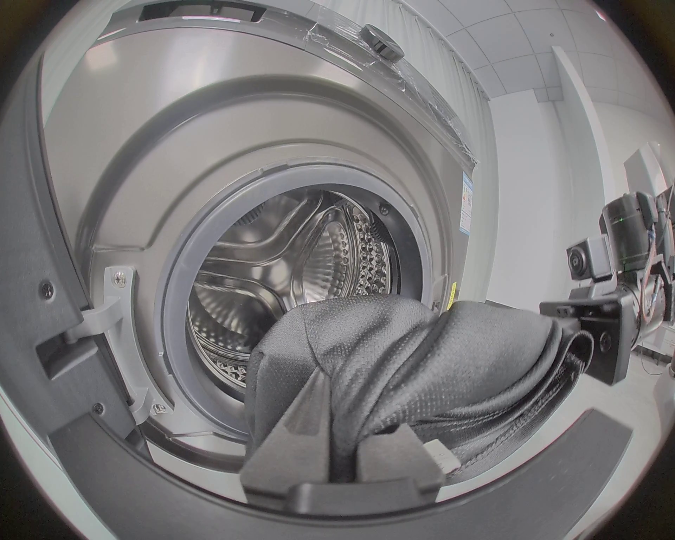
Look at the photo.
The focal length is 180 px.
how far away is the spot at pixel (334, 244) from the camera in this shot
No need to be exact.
About 0.52 m
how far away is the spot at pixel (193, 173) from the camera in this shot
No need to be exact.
About 0.09 m
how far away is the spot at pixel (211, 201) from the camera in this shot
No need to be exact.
About 0.10 m
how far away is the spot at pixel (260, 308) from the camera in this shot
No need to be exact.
About 0.42 m
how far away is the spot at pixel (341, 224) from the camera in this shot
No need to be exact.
About 0.51 m
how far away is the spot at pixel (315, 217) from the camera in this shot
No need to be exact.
About 0.46 m
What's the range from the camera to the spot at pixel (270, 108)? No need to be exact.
About 0.11 m
